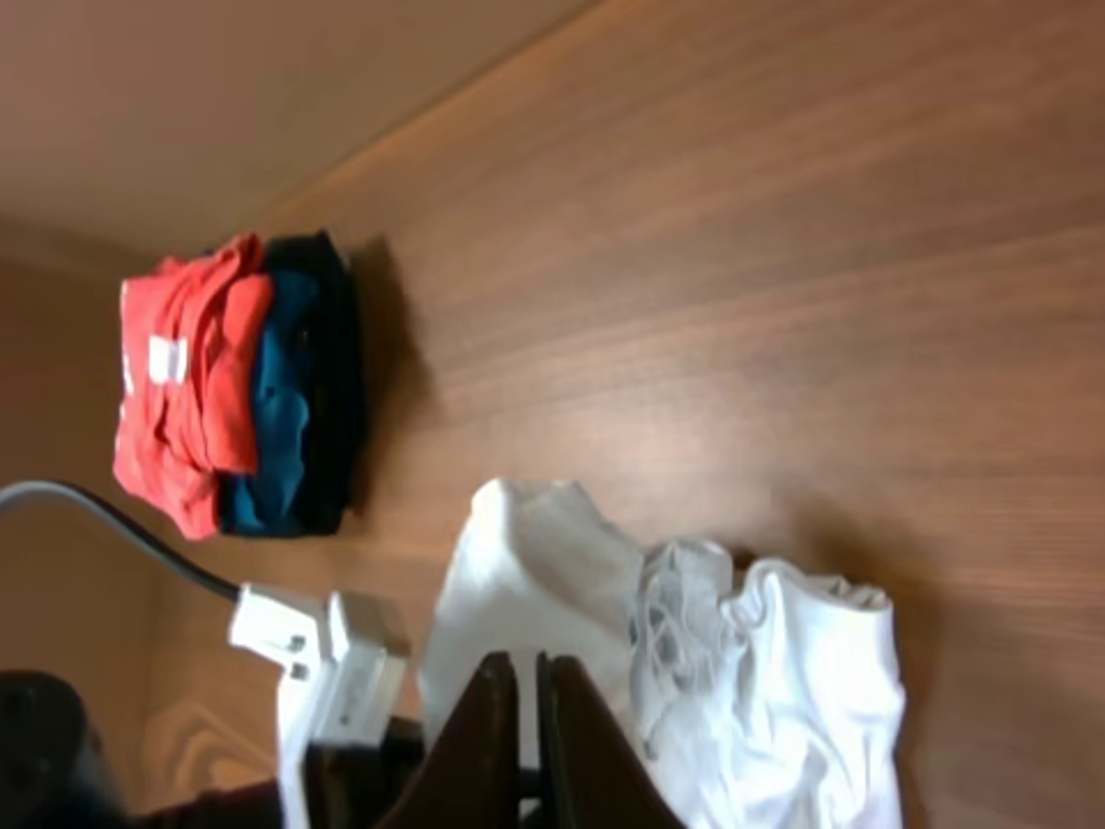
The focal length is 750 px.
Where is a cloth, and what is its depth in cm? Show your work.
Position in the image: (194, 307)
Edges: (185, 535), (197, 259)
Size in pixels = sqrt((197 - 185)^2 + (535 - 259)^2) = 276 px
Real size: about 22.3 cm
Depth = focal length * real size / size in pixels = 750 * 22.3 / 276 = 60.6 cm
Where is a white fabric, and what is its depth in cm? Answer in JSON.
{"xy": [747, 678], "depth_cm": 31.5}
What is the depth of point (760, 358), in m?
0.39
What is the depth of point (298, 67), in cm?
59.6
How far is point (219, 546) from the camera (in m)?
0.81
